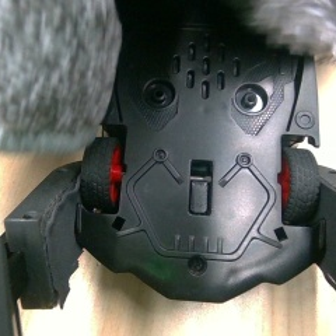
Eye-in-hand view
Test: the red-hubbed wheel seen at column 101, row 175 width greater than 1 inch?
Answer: no
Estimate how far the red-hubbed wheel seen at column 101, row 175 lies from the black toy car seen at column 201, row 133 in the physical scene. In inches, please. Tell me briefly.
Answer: approx 1.1 inches
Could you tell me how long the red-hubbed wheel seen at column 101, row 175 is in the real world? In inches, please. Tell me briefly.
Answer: 0.8 inches.
